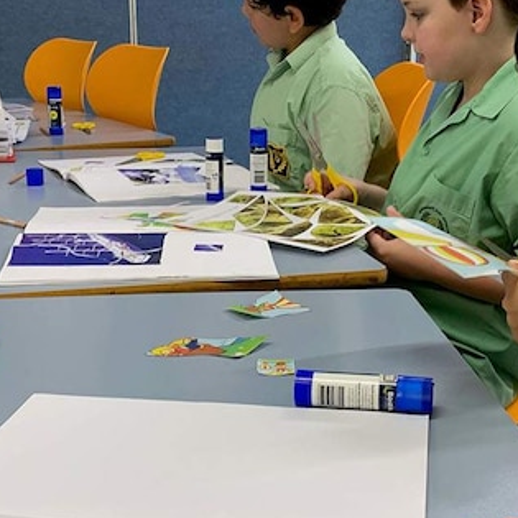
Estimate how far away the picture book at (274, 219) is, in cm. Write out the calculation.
Edge pixels: (188, 207), (361, 239)
Physical size ≈ 27.0 cm
Size in pixels = sqrt((361 - 188)^2 + (239 - 207)^2) = 176 px
Focal length ≈ 920 px
Depth = focal length * physical size / size in pixels = 920 * 27.0 / 176 = 141.1 cm
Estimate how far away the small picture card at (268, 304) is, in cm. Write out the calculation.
Edge pixels: (228, 309), (309, 309)
Physical size ≈ 9.2 cm
Size in pixels = 309 - 228 = 81 px
Depth = focal length * physical size / size in pixels = 920 * 9.2 / 81 = 104.5 cm
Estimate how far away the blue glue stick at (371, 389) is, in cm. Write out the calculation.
Edge pixels: (293, 387), (433, 396)
Physical size ≈ 12.1 cm
Size in pixels = sqrt((433 - 293)^2 + (396 - 387)^2) = 140 px
Depth = focal length * physical size / size in pixels = 920 * 12.1 / 140 = 79.5 cm
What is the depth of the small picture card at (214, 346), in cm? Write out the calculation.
Edge pixels: (150, 349), (260, 347)
Physical size ≈ 11.1 cm
Size in pixels = sqrt((260 - 150)^2 + (349 - 347)^2) = 110 px
Depth = focal length * physical size / size in pixels = 920 * 11.1 / 110 = 92.8 cm
